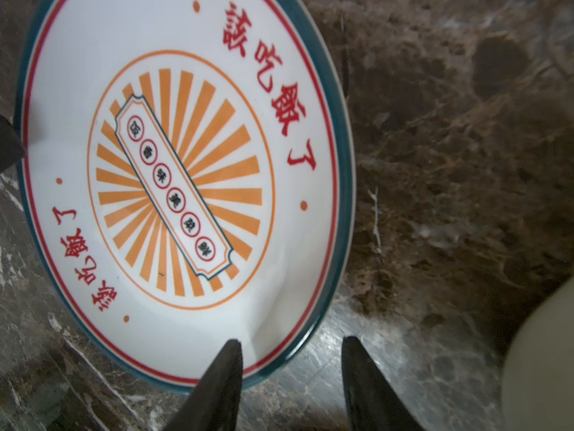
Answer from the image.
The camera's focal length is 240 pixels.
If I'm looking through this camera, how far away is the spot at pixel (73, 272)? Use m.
Roughly 0.150 m.
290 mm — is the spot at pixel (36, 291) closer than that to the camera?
Yes
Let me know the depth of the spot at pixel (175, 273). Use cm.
Depth: 13.2 cm.
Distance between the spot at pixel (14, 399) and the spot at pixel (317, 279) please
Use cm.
Around 34.9 cm.
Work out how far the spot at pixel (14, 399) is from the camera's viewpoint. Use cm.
The depth is 24.7 cm.
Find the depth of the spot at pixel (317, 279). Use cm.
Its depth is about 9.9 cm.
